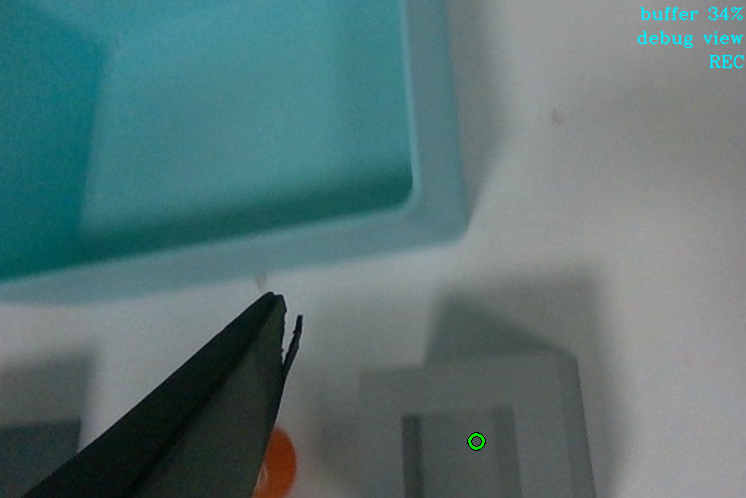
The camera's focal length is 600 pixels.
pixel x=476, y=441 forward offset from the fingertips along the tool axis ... 9 centimeters
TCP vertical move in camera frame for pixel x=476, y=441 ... down
